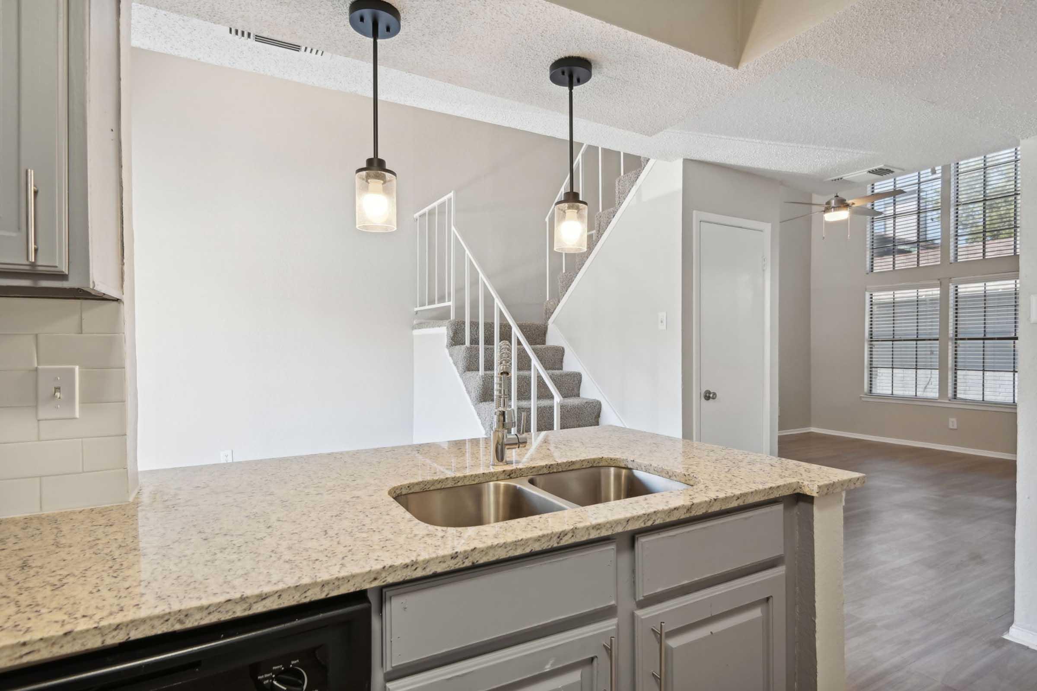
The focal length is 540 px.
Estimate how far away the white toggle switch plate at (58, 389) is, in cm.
118.8
